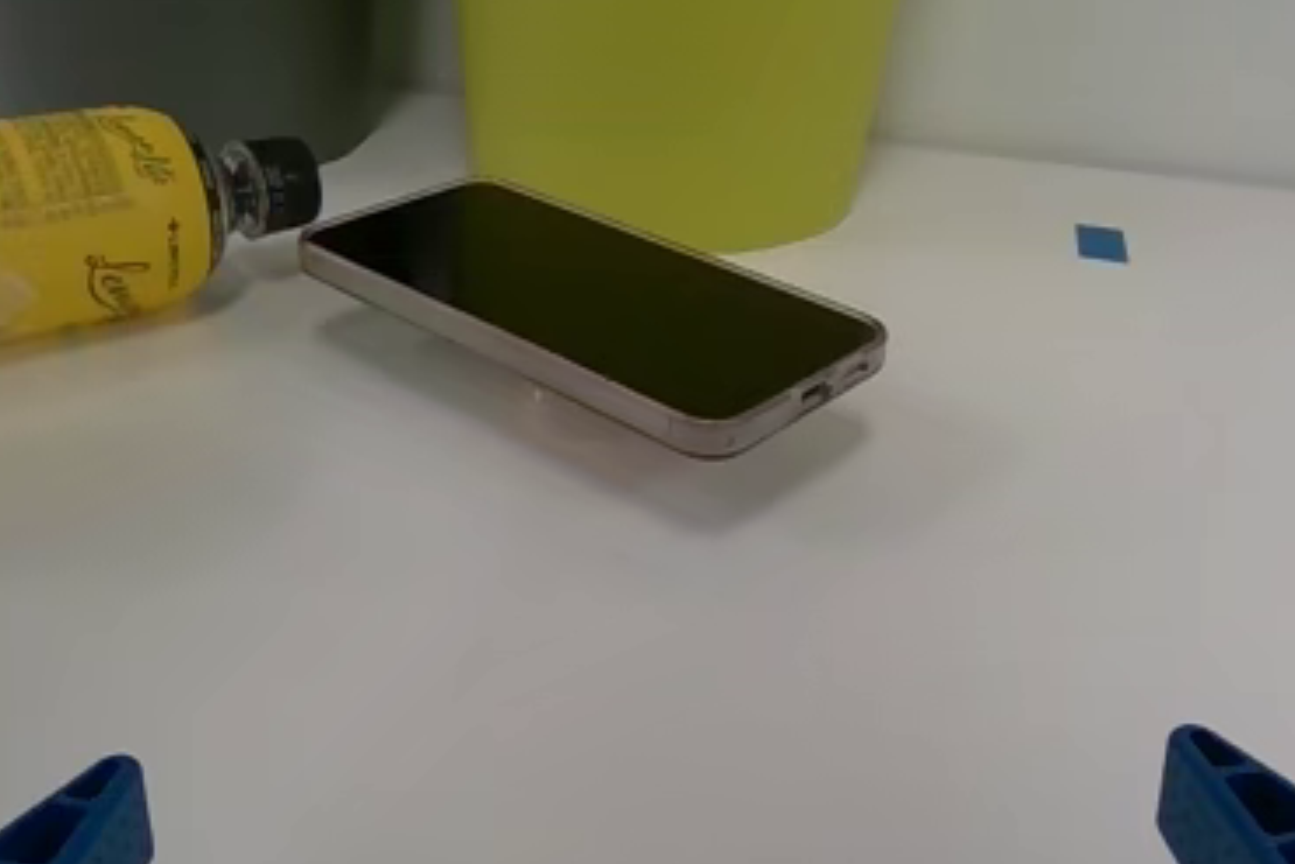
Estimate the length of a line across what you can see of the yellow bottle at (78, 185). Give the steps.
True span: about 6.3 cm
Edges: (68, 113), (98, 320)
Span in the image = sqrt((98 - 68)^2 + (320 - 113)^2) = 209 px
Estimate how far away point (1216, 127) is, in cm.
62.8
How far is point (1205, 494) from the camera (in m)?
0.378
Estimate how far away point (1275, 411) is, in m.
0.427
